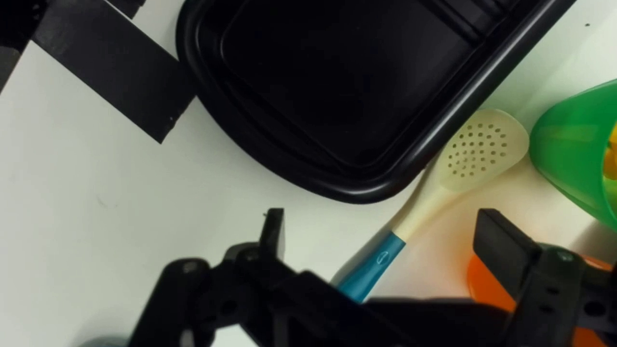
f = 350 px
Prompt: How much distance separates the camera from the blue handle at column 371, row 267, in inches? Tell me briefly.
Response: Close to 8.9 inches.

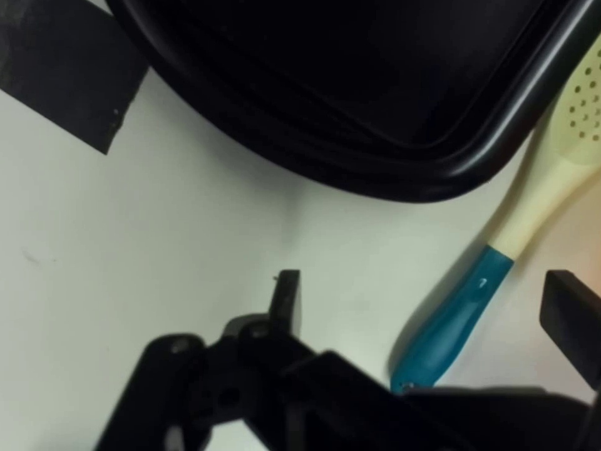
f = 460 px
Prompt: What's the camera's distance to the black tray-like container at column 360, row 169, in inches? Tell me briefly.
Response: Roughly 5.9 inches from the viewpoint.

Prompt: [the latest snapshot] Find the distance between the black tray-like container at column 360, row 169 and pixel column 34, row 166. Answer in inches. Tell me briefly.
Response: That's roughly 5.5 inches.

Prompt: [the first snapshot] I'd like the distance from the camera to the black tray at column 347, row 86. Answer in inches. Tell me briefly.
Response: 8.2 inches, roughly.

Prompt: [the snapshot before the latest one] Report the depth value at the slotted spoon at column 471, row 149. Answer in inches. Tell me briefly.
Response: I'd say 8.3 inches.

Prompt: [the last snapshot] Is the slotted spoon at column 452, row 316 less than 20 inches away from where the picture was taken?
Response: Yes

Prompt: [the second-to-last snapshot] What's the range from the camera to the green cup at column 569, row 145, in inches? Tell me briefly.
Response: I'd estimate 6.2 inches.

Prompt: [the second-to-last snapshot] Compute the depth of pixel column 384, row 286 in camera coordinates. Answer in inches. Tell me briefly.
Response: Close to 9.3 inches.

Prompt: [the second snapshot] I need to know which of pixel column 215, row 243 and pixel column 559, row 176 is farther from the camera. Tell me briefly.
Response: My answer is pixel column 215, row 243.

